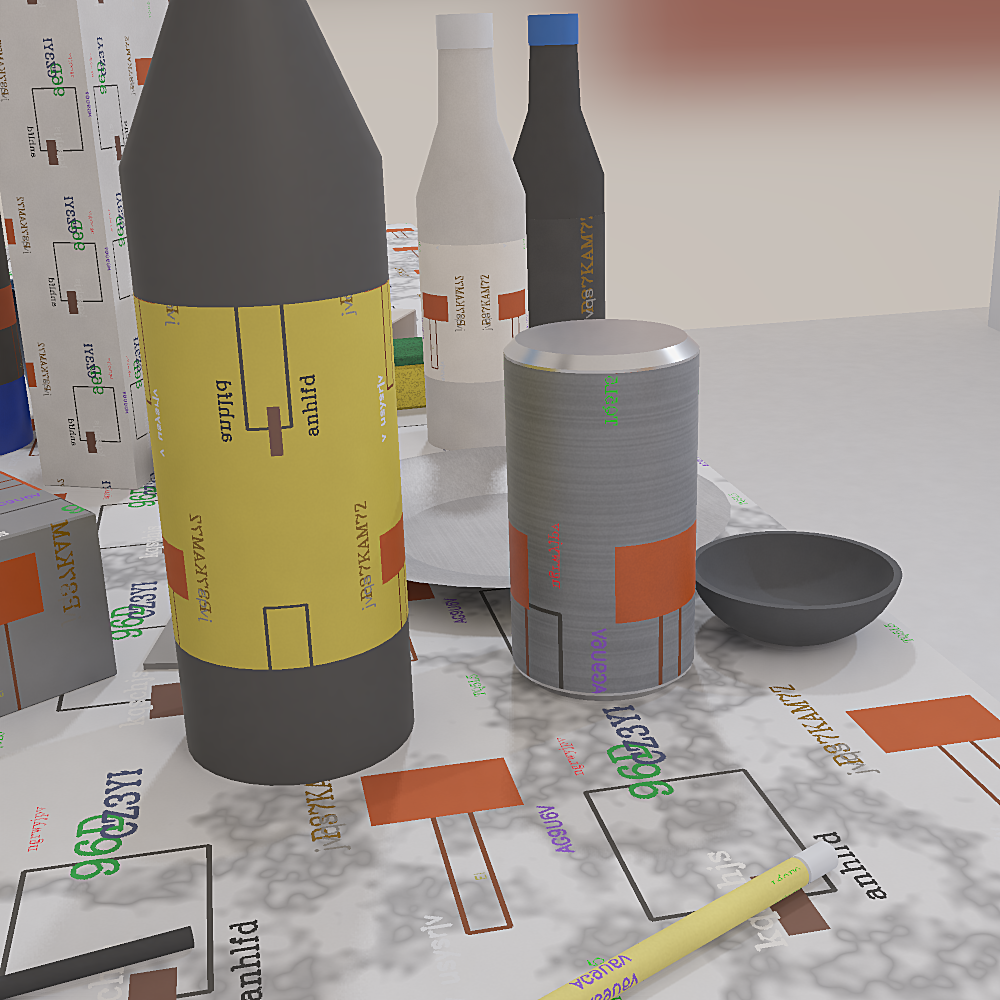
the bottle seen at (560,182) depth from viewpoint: 796mm
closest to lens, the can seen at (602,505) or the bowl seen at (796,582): the can
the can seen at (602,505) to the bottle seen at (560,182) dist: 408mm
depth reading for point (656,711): 455mm
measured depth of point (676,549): 451mm
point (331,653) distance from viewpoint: 406mm
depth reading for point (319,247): 370mm
